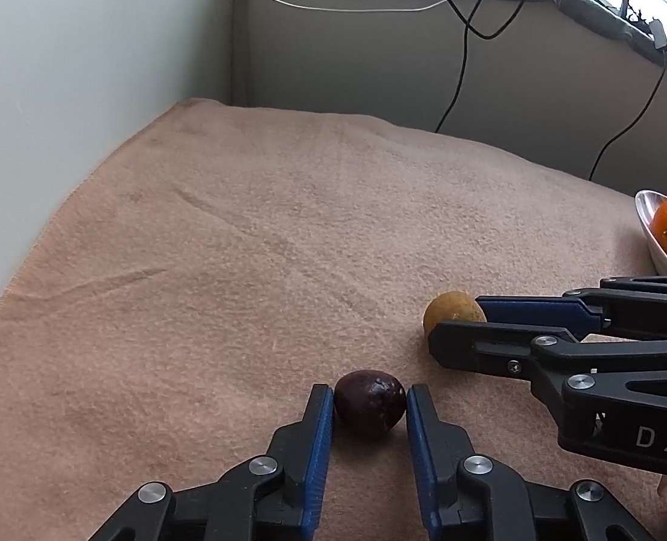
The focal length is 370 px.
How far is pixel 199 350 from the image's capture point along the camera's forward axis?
13.5 centimetres

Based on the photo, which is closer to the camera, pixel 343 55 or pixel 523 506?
pixel 523 506

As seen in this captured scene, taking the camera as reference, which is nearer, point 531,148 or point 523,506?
point 523,506

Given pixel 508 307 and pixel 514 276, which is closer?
pixel 508 307

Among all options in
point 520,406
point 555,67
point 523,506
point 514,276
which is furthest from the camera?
point 555,67

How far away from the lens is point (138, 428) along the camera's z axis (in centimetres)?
10.8

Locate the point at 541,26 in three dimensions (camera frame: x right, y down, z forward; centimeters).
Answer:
(23.0, -29.4, 31.1)

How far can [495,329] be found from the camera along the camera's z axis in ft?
0.381

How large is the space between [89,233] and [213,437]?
0.449ft

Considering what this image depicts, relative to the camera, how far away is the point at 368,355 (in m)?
0.142

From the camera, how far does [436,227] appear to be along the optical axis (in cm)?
20.8

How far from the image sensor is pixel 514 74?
360mm

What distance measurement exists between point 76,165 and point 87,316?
0.108m

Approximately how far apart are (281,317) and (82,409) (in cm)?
9.1

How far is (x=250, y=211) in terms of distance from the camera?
198 millimetres

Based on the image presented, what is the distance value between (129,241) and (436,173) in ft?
0.657

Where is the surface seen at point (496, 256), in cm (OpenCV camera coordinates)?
(9.0, -0.9, 19.3)

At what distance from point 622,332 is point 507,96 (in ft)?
1.211

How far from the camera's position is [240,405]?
0.399 feet

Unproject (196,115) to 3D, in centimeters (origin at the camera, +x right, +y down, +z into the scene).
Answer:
(-11.7, -13.1, 27.8)

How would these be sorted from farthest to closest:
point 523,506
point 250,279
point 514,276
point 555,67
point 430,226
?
point 555,67 > point 430,226 > point 514,276 > point 250,279 > point 523,506

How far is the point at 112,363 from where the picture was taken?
4.91 inches

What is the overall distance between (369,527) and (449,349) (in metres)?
0.071
